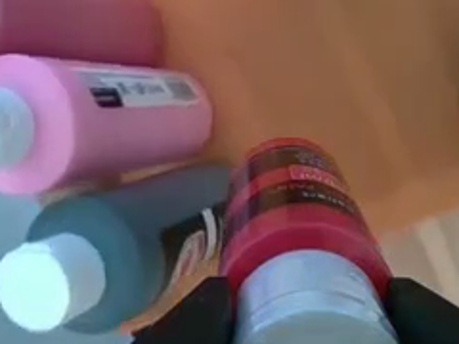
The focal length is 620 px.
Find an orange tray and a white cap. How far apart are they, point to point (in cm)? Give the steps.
Orange tray: pixel (322, 29), depth ~ 31.1 cm
White cap: pixel (54, 270), depth ~ 18.9 cm
Difference in the image plane ~ 14.4 cm
Depth difference = 31.1 - 18.9 = 12.2 cm
Total distance = sqrt(difference in the image plane**2 + depth difference**2) = sqrt(14.4**2 + 12.2**2) = 18.9 cm
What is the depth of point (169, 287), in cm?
23.4
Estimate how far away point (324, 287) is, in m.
0.091
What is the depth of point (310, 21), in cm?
31.2
